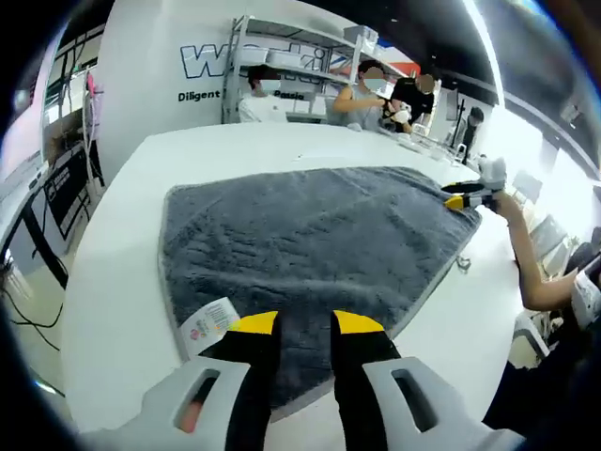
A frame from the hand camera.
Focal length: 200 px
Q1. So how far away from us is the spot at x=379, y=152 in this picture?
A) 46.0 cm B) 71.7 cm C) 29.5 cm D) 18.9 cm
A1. B

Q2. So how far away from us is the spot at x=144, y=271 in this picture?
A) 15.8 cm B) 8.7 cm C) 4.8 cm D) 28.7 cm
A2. A

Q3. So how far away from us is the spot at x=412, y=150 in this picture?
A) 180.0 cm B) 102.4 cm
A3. B

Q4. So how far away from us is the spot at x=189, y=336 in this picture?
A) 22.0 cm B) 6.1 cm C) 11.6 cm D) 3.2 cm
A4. C

